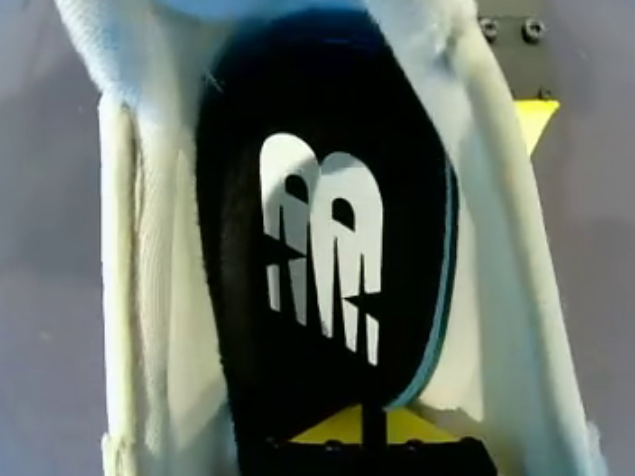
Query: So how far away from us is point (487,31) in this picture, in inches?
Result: 2.9 inches.
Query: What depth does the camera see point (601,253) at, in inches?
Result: 4.6 inches.
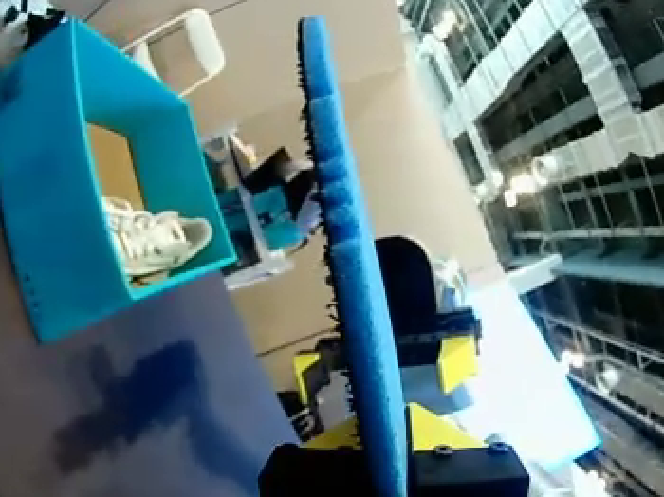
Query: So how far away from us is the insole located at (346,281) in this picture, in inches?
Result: 2.8 inches.
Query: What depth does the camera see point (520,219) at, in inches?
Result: 285.0 inches.
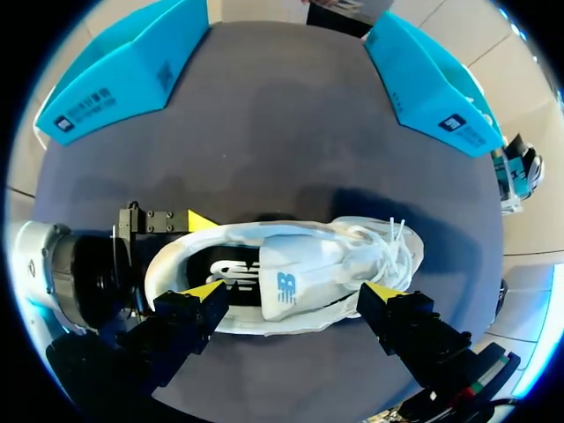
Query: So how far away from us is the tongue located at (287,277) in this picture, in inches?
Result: 4.8 inches.
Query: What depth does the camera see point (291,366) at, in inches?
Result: 7.7 inches.
